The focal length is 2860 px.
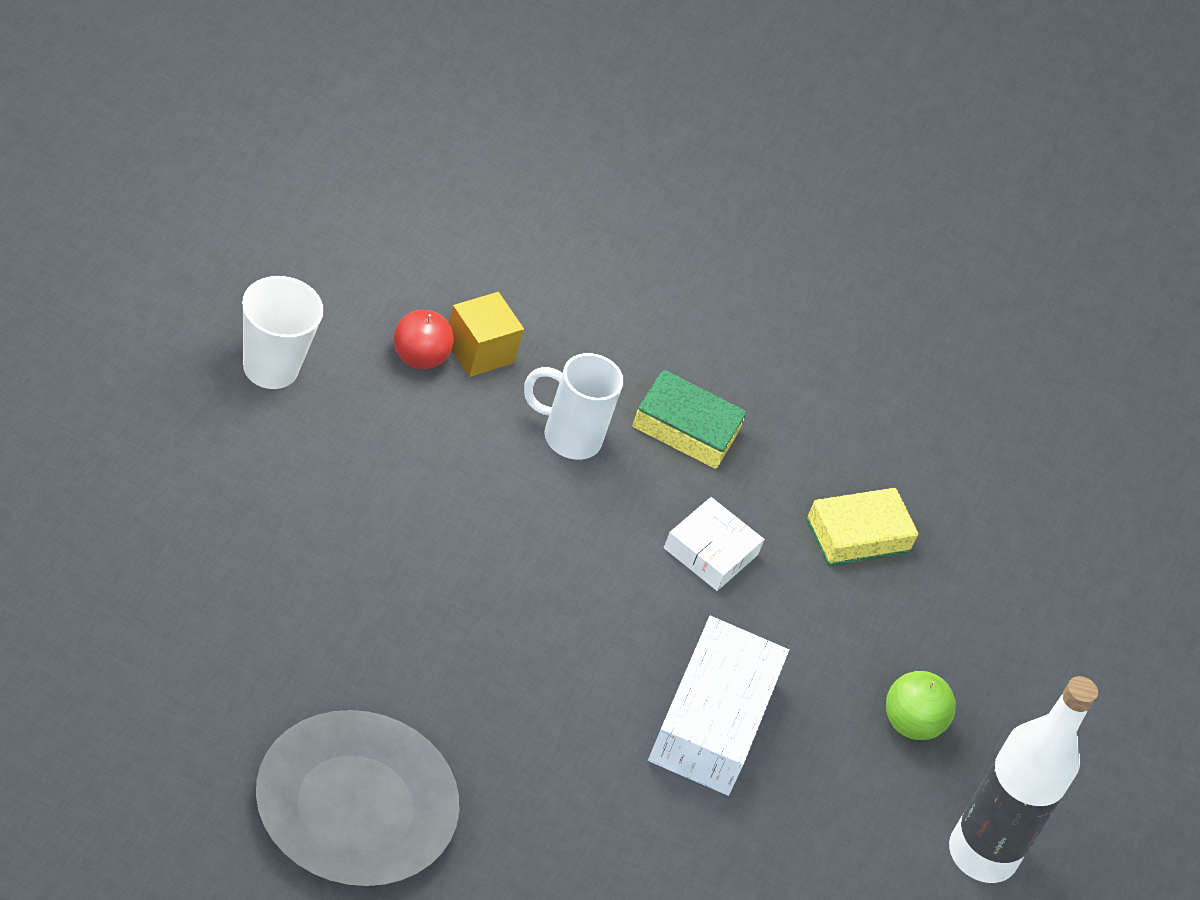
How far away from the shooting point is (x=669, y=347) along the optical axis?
3.32 m

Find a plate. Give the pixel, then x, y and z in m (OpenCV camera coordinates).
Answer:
(357, 798), at (-0.241, 0.347, 2.841)

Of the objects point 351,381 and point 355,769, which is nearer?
point 355,769

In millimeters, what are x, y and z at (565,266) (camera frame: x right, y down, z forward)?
(-41, -216, 3369)

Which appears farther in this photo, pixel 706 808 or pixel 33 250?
pixel 33 250

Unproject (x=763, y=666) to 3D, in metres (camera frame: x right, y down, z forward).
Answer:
(0.171, 0.226, 2.982)

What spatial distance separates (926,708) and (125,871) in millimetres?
847

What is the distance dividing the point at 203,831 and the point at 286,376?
1.893ft

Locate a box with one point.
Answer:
(719,705)

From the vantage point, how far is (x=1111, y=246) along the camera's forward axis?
11.800ft

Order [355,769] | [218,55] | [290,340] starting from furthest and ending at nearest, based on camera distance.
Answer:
[218,55] → [290,340] → [355,769]

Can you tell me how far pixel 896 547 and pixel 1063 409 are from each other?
1.134ft

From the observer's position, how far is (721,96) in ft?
11.86

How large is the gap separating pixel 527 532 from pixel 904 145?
0.85 metres

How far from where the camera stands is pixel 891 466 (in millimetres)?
3281

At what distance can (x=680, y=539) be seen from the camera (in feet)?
10.19

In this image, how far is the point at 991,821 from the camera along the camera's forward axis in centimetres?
287.6

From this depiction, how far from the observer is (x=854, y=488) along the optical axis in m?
3.25

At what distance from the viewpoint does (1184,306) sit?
3556mm
